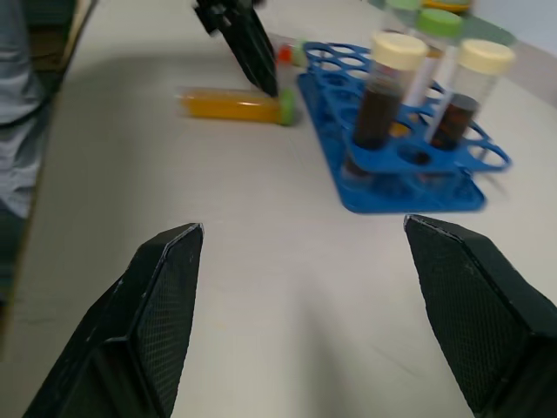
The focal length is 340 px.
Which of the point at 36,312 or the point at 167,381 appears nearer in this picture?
the point at 167,381

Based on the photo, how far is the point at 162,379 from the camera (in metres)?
0.066

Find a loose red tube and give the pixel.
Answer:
(285, 54)

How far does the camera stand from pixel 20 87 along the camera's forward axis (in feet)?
2.615

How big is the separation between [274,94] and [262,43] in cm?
4.9

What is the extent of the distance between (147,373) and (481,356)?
63 millimetres

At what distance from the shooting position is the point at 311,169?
0.305m

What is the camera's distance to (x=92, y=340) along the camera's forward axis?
56 millimetres

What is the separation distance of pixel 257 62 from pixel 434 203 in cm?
20.7

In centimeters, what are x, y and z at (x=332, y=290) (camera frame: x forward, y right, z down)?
(21.5, 3.7, 5.1)

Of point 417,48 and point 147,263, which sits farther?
point 417,48

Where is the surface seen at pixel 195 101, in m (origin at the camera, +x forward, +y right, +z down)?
(0.328, -0.074, -0.102)

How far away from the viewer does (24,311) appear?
0.191 meters

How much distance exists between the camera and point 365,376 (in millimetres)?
179

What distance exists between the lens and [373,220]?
0.267m

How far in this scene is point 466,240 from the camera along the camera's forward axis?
7.5 centimetres

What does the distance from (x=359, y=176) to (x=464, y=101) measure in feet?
0.297

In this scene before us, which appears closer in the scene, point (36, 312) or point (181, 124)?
point (36, 312)
